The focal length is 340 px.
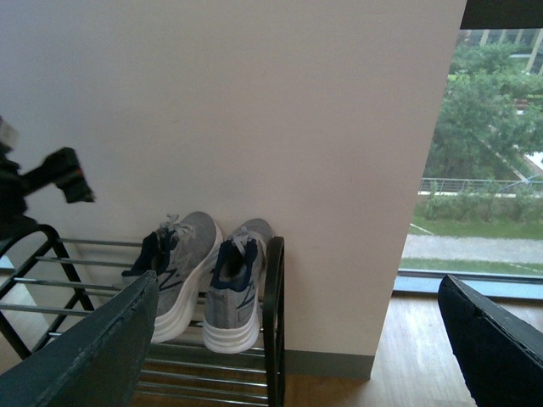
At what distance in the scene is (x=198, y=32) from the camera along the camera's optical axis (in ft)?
1.66

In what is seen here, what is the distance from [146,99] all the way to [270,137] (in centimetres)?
21.9

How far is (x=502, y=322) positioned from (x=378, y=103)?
1.656ft

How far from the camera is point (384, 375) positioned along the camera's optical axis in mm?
1009

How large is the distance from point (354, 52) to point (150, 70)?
322mm

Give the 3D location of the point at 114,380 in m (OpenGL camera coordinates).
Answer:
(-0.036, -0.040, -0.077)

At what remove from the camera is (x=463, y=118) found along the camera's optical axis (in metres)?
0.88

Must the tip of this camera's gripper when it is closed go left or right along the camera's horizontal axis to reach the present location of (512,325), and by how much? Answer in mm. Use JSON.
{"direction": "right", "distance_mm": 47}

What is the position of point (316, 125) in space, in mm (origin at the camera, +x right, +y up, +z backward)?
(73, 136, -558)

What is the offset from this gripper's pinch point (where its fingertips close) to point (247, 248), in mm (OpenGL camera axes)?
(-48, -45, -460)

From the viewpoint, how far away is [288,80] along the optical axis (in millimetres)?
529

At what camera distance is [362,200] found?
0.61 meters

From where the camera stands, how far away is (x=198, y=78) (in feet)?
1.78

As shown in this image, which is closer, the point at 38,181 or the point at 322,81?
the point at 38,181

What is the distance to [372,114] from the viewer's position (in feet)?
1.77

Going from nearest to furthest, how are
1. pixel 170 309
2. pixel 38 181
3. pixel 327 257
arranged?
pixel 38 181
pixel 170 309
pixel 327 257

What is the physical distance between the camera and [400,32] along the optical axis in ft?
1.56

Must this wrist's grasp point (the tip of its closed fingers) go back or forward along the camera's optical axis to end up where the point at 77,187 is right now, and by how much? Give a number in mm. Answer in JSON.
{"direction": "forward", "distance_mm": 305}

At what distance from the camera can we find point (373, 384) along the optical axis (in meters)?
0.98

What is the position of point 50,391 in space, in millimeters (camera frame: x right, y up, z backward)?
(-38, -32, -58)

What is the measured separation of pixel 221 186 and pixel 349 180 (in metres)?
0.23

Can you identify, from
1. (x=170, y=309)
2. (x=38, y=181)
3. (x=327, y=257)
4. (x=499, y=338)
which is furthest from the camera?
(x=327, y=257)

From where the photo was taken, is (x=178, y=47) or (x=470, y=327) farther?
(x=178, y=47)

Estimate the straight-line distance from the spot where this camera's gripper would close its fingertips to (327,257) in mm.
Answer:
598

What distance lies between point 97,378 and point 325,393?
1.04m

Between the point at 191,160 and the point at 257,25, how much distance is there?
25.1 centimetres

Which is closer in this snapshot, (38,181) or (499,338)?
(499,338)
